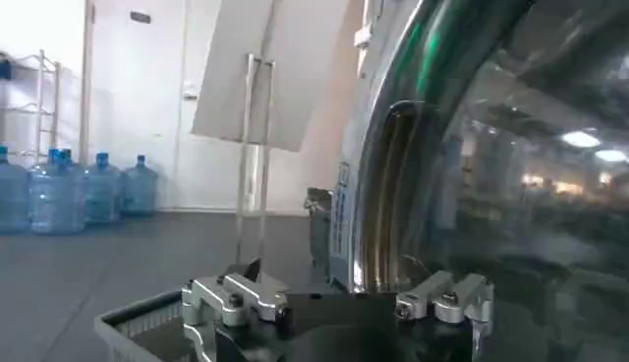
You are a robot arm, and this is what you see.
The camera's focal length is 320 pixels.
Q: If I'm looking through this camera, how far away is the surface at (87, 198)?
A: The surface at (87, 198) has a depth from the camera of 2.30 metres.
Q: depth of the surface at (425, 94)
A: The surface at (425, 94) appears at a camera distance of 0.24 metres.
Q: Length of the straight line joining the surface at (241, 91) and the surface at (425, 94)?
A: The distance separating the surface at (241, 91) and the surface at (425, 94) is roughly 1.27 metres.
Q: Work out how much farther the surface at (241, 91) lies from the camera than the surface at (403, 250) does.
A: Along the optical axis, the surface at (241, 91) lies beyond the surface at (403, 250) by 1.12 metres.
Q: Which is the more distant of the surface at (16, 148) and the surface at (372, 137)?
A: In this photo, of the surface at (16, 148) and the surface at (372, 137), the more distant one is the surface at (16, 148).
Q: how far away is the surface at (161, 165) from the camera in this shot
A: The depth of the surface at (161, 165) is 3.04 metres.
